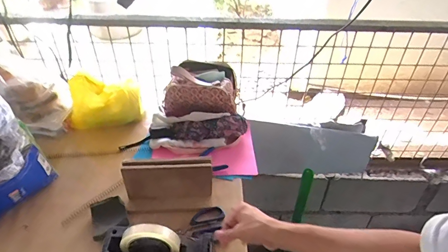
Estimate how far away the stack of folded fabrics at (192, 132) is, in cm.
88.1
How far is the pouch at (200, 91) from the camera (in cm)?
94.4
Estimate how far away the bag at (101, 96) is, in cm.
89.8
